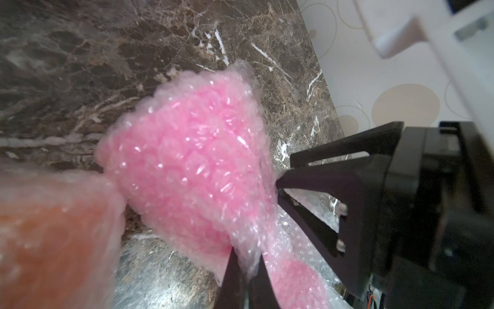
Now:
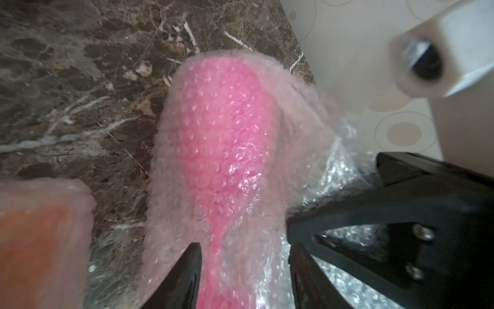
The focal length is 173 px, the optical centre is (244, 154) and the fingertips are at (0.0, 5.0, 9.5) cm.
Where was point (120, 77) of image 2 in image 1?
[150, 78]
